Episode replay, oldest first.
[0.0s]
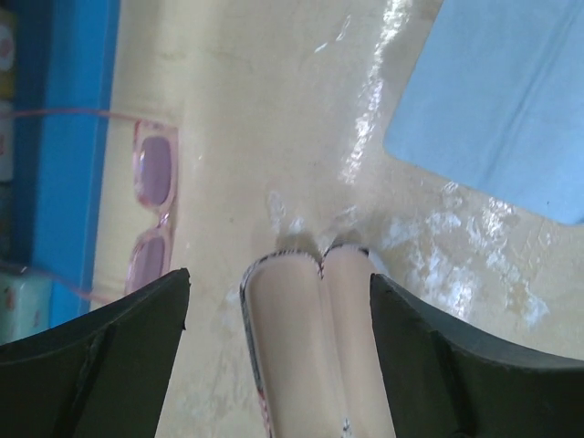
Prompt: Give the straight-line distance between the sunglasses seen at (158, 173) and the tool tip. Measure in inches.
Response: ~6 inches.

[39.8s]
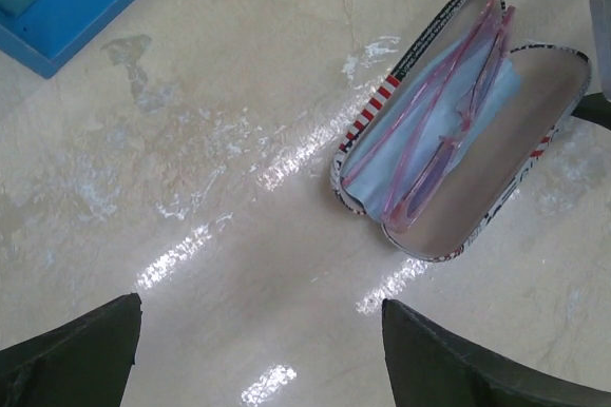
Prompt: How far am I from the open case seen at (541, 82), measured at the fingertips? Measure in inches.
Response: ~10 inches.

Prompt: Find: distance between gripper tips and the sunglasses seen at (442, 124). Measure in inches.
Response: ~7 inches.

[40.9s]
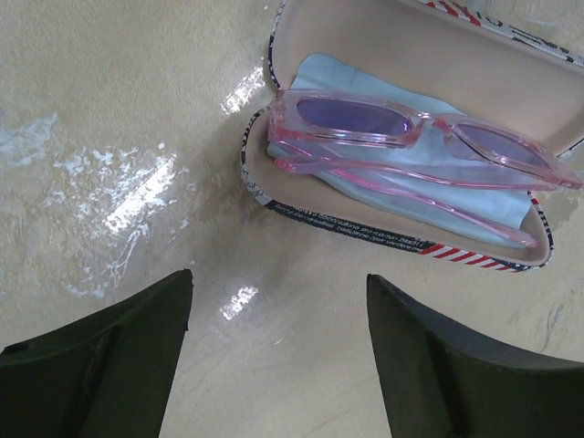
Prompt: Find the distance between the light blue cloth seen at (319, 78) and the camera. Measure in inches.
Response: ~7 inches.

